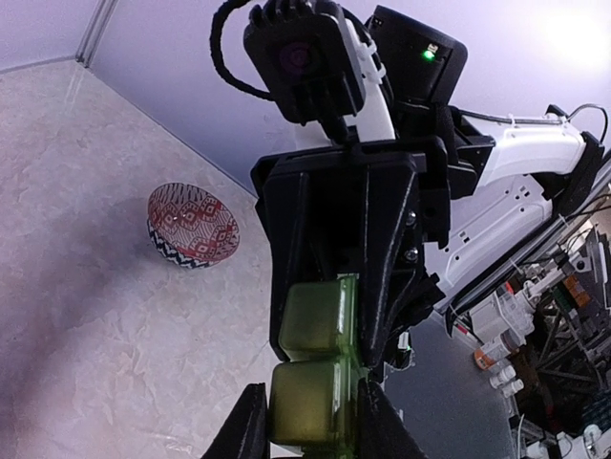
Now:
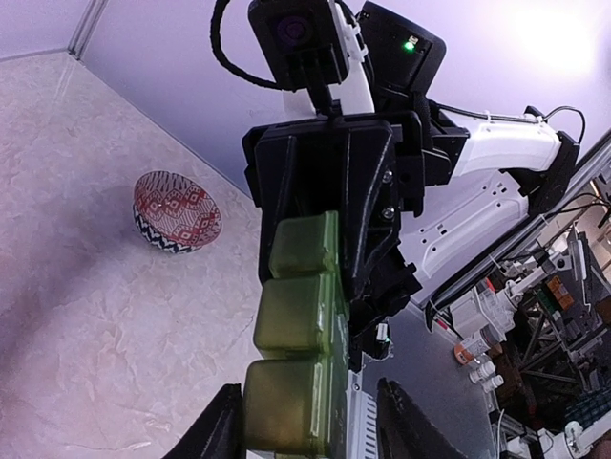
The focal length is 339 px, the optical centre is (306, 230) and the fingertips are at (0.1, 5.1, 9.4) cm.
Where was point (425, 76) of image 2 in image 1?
[446, 85]
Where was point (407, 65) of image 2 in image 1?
[427, 76]
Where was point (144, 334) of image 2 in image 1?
[163, 353]
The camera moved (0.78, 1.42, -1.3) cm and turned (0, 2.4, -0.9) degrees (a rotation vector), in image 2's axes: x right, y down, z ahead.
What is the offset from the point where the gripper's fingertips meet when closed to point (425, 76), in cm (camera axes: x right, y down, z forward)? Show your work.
Match in image 1: (446, 85)
Lens distortion: too large to triangulate
Depth ≈ 21.8 cm
Right of the camera ≈ 8.6 cm
Down from the camera ≈ -11.1 cm
From the fingertips = (right, down, depth) − fingertips = (8.6, -11.1, 21.8) − (0.1, 5.1, 9.4) = (8.5, -16.2, 12.4) cm
Is that point where the fingertips would close? no
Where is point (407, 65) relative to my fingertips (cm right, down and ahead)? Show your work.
Match in image 1: (427, 76)
Lens distortion: too large to triangulate
Depth ≈ 20.8 cm
Right of the camera ≈ 7.0 cm
Down from the camera ≈ -11.4 cm
From the fingertips = (right, down, depth) − fingertips = (7.0, -11.4, 20.8) − (0.1, 5.1, 9.4) = (6.9, -16.5, 11.4) cm
Is that point where the fingertips would close? no
